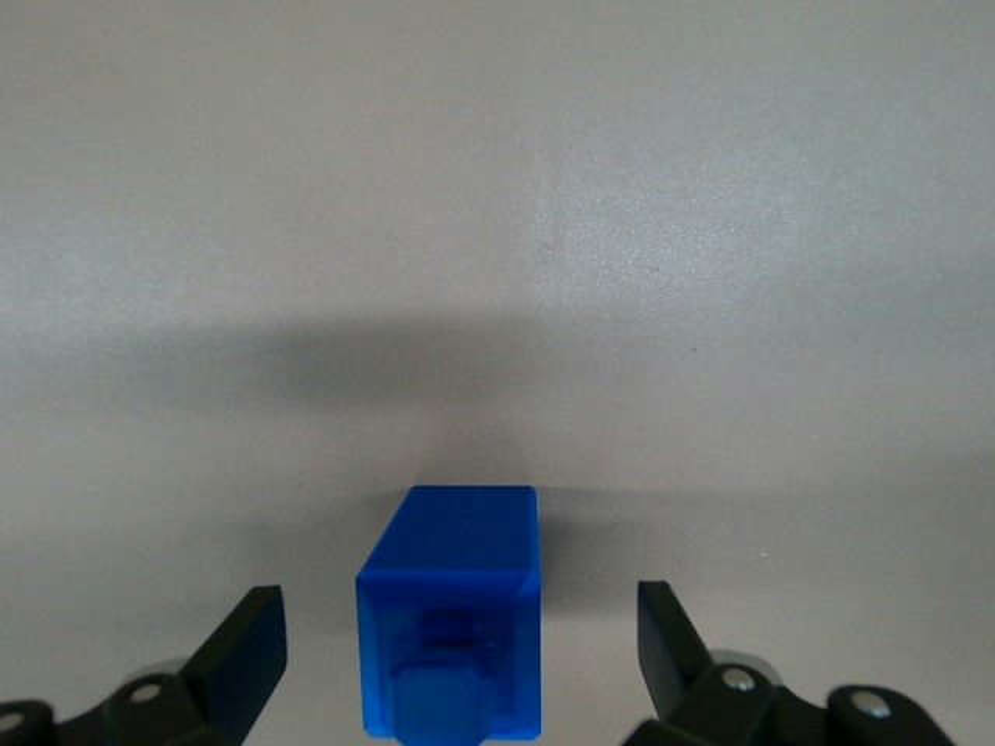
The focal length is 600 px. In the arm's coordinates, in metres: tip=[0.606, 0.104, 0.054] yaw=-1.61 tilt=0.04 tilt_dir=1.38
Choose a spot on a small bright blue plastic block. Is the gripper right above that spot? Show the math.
Small bright blue plastic block: at (451, 578)
Spot straight below the gripper: (466, 579)
Gap right in the picture ≈ -0.003 m
Gap up in the picture ≈ 0.003 m
Picture right, in the arm's axes = (cos(yaw), sin(yaw)) = (cos(-1.61), sin(-1.61)) = (-0.039, -0.999)
Picture up, in the arm's axes = (-sin(yaw), cos(yaw)) = (0.999, -0.039)
Move = gap right × picture right + gap up × picture up = -0.003 × (-0.039, -0.999) + 0.003 × (0.999, -0.039) = (0.003, 0.003) m
Target = tip + move = (0.606, 0.104) + (0.003, 0.003) = (0.609, 0.107) m
Length of the move = √(0.003² + 0.003²) = 0.004 m
Lined up (within 0.02 m)? 0.004 < 0.02, so yes
